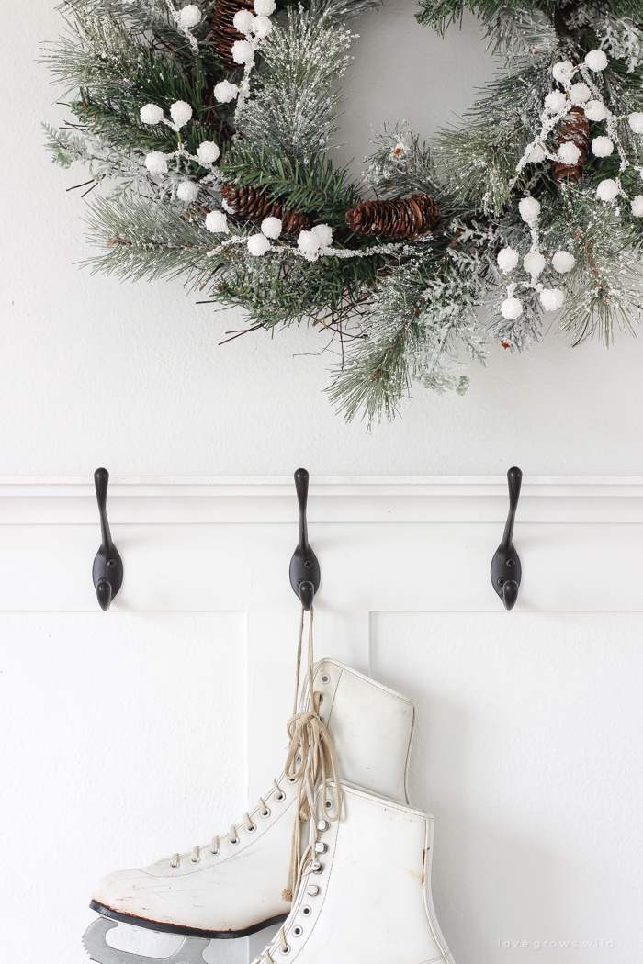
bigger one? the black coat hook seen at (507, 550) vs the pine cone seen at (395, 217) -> the black coat hook
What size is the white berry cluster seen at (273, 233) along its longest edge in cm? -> 10.9 centimeters
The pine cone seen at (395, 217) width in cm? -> 3.1 centimeters
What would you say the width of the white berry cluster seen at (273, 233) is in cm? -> 3.6 centimeters
